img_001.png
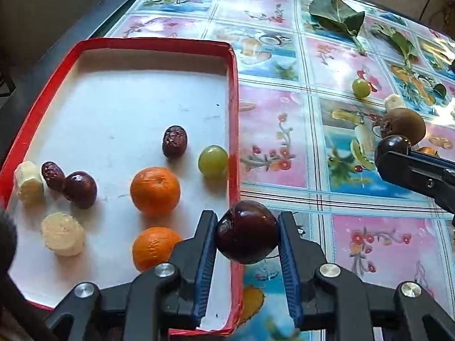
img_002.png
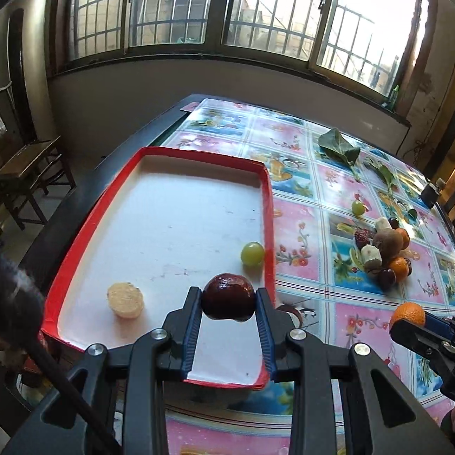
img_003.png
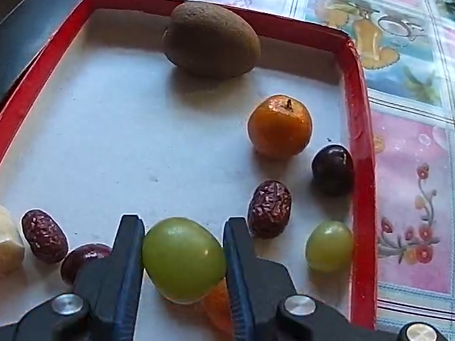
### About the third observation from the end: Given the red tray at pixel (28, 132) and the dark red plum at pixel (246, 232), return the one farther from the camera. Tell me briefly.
The red tray lies farther out.

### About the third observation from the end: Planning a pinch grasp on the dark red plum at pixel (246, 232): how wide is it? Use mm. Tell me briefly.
Roughly 27 mm.

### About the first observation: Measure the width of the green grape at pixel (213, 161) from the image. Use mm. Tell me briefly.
24 mm, roughly.

